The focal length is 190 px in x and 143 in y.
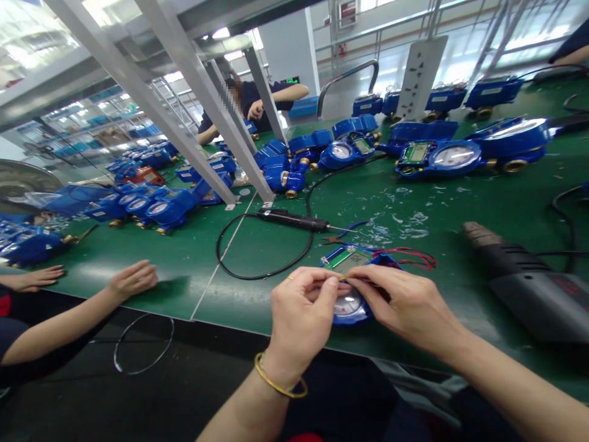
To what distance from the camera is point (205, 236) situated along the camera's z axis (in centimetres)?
52.8

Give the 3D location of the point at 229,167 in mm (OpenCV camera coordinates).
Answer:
(-240, -262, 692)

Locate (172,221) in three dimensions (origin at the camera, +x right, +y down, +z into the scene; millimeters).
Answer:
(-371, 0, 550)

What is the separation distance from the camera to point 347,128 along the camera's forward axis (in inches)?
25.76

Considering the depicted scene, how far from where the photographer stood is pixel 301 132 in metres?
1.391

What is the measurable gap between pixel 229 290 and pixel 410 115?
66.4 cm

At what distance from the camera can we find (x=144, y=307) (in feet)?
1.326

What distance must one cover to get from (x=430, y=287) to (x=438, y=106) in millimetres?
903

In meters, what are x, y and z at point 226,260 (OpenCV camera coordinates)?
(-0.164, 0.127, 0.450)

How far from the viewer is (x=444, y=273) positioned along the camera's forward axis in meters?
0.347

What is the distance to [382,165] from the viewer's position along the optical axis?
0.651 m

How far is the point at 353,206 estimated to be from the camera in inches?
19.91

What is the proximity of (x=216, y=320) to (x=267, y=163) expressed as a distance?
1.842 feet

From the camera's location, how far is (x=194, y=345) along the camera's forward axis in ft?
3.029

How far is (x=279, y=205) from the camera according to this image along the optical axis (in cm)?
56.3

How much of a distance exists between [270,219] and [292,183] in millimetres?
155

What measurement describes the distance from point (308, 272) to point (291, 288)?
0.036m

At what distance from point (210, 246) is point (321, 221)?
0.303 m
